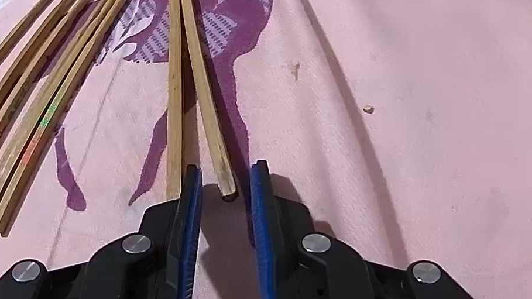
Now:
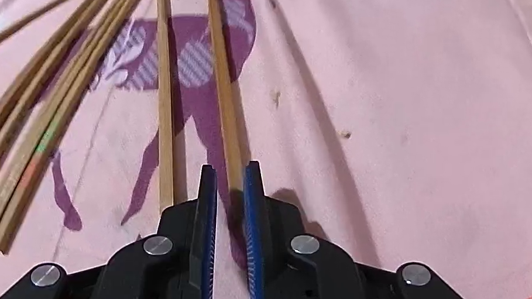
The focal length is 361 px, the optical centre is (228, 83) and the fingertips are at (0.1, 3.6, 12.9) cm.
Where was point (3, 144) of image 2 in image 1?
[4, 119]
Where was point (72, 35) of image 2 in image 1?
[78, 7]
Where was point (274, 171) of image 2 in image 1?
[295, 148]
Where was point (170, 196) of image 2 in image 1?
[178, 177]
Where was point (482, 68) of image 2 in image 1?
[505, 48]
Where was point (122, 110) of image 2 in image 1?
[130, 83]
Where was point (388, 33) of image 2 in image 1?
[410, 8]
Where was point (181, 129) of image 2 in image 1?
[192, 105]
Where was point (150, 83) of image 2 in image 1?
[161, 55]
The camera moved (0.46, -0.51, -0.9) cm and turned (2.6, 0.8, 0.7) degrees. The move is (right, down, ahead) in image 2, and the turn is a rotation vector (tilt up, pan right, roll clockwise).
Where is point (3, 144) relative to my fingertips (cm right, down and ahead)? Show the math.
Match in image 1: (4, 119)
Lens distortion: too large to triangulate
Depth by eye ≈ 17.4 cm
Right of the camera ≈ -12.8 cm
Down from the camera ≈ 3.4 cm
Offset = (right, down, depth) − fingertips = (-12.8, 3.4, 17.4) − (0.1, 3.6, 12.9) = (-12.9, -0.2, 4.5) cm
If I closed now, would that point be between the fingertips? no
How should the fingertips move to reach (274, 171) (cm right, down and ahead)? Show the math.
Match in image 1: (295, 148)
Lens distortion: small
Without the rotation = (295, 148) rotated by (-2.6, -0.8, -0.7) degrees = (291, 164)
Disparity in x = 291 − 274 = 17 px
Pixels from centre = 291 − 228 = 63 px
Depth = (focal length × move right − pixels from centre × move ahead) / disparity = (361 × 0.46 − 63 × (-0.9)) / 17 = (166.06 − (-56.7)) / 17 = 222.76 / 17 = 13.1 cm
Right of the camera = (x − centre x) × depth / focal length = (274 − 228) × 13.1 / 361 = 1.7 cm
Down from the camera = (y − centre y) × depth / focal length = (171 − 83) × 13.1 / 361 = 3.2 cm
Offset = (right, down, depth) − fingertips = (1.7, 3.2, 13.1) − (0.1, 3.6, 12.9) = (1.6, -0.4, 0.2) cm
If I closed now, would that point be between the fingertips? yes
